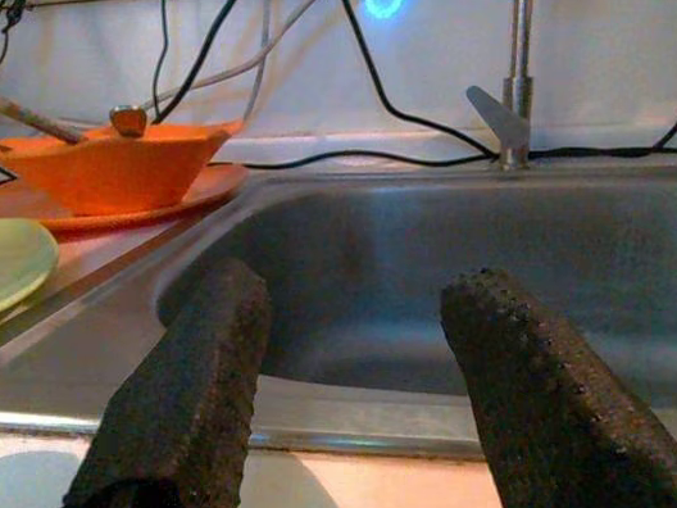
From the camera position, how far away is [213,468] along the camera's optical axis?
0.065 metres

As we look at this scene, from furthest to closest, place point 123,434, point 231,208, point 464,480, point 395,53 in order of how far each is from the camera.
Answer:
point 395,53, point 231,208, point 464,480, point 123,434

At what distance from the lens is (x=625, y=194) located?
0.455 meters

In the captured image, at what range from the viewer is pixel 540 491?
0.238 ft

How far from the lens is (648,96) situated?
0.521 meters

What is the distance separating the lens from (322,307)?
48.6 centimetres

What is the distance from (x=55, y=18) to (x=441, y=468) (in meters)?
0.645

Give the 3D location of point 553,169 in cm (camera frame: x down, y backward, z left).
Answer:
(-7.9, -48.5, -20.1)

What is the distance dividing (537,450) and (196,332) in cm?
5.2

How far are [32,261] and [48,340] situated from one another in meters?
0.078

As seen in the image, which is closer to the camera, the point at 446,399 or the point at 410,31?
the point at 446,399

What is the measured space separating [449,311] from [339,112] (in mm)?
485

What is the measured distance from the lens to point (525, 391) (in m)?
0.076

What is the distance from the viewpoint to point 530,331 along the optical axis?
0.258 feet

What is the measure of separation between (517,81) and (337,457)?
441 mm

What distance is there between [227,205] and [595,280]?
33.7 cm

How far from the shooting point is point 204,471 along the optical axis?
62mm

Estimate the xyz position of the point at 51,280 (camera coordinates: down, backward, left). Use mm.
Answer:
(13, -257, 146)

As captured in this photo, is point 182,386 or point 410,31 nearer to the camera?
point 182,386

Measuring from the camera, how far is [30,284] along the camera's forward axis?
0.214 meters

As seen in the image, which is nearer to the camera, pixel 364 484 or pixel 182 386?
pixel 182 386

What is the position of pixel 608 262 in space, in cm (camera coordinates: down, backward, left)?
(0.7, -47.1, -24.4)

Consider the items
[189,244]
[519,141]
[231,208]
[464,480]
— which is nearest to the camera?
[464,480]
